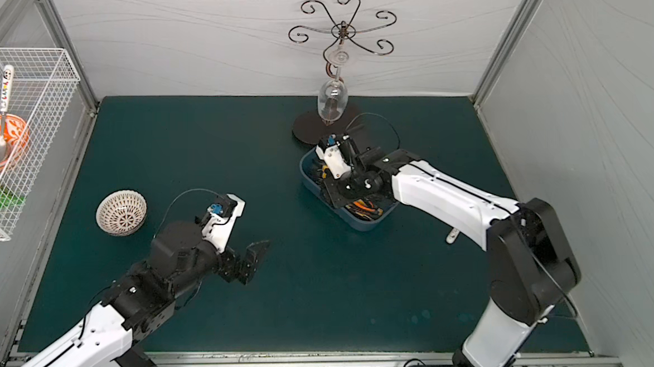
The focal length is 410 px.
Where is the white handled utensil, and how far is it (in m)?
(3, 145), 0.683 m
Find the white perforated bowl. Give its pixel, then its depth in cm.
(119, 213), 97.4 cm
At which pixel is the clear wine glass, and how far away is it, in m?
(333, 97), 0.964 m
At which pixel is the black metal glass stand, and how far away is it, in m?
(310, 130), 1.152 m
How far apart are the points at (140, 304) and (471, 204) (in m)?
0.470
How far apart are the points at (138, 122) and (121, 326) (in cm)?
74.4
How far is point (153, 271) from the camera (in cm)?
60.0
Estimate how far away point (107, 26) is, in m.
1.072
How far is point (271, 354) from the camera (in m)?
0.821
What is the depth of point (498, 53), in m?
1.137
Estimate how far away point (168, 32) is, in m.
1.090
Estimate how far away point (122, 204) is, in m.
0.982
